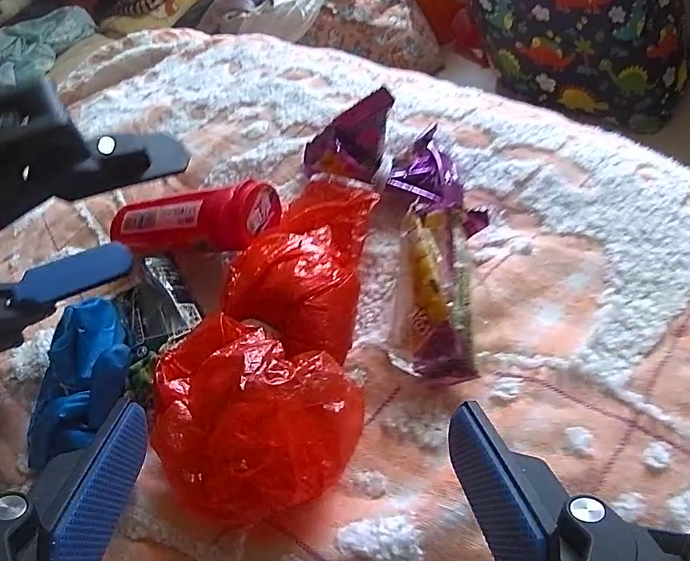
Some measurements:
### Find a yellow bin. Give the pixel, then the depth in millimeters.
Can't see any yellow bin.

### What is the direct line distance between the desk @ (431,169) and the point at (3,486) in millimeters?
Not found.

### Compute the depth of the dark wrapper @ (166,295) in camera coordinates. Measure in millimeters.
193 mm.

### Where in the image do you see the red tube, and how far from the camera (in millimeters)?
(195,220), 204 mm

